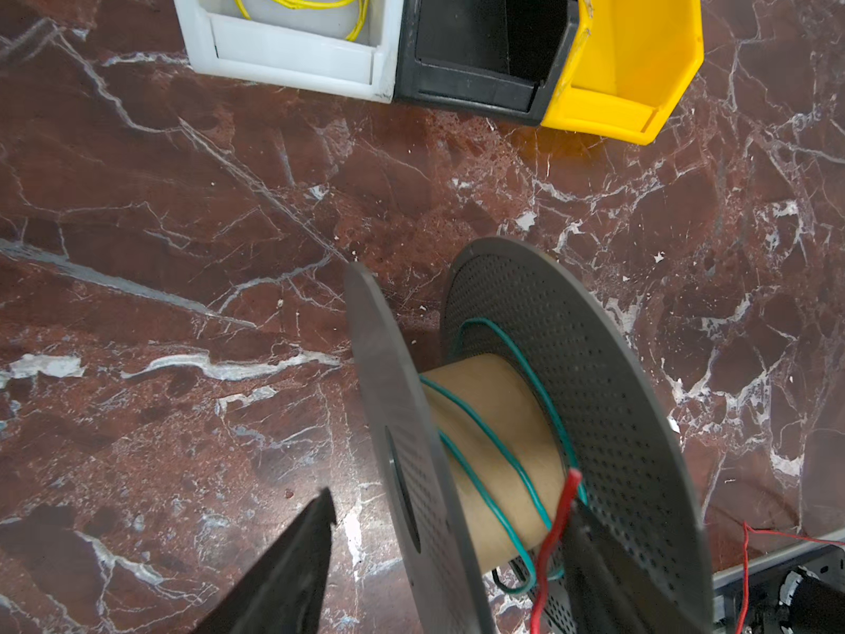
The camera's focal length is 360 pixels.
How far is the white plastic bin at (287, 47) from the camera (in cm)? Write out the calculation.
Physical size ~ 12.1 cm
Opposite edges: (187, 51), (397, 51)
Apparent size = 397 - 187 = 210 px
Distance from the camera = focal length * physical size / apparent size = 360 * 12.1 / 210 = 20.7 cm
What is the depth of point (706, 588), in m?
0.104
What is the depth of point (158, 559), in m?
0.217
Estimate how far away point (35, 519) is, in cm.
20.0
